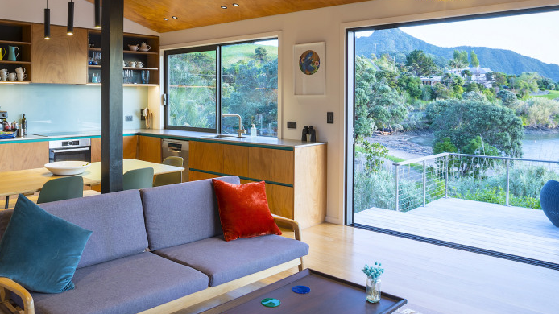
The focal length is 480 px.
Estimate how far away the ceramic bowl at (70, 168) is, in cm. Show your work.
Edge pixels: (44, 166), (90, 164)
Physical size ~ 38.4 cm
Size in the image = sqrt((90 - 44)**2 + (166 - 164)**2) = 46 px
Depth = focal length * physical size / size in the image = 480 * 38.4 / 46 = 400.7 cm
